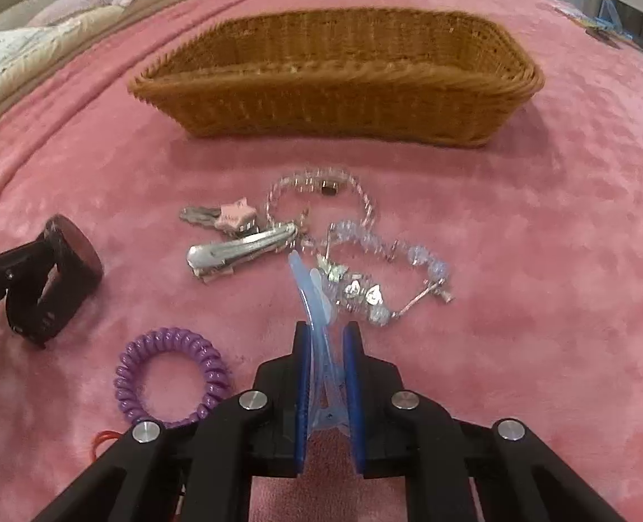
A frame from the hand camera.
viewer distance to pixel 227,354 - 5.5 inches
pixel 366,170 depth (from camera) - 7.9 inches
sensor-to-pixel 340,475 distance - 4.1 inches
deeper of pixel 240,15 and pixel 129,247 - pixel 240,15
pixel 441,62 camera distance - 10.9 inches
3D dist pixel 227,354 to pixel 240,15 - 29.2 inches
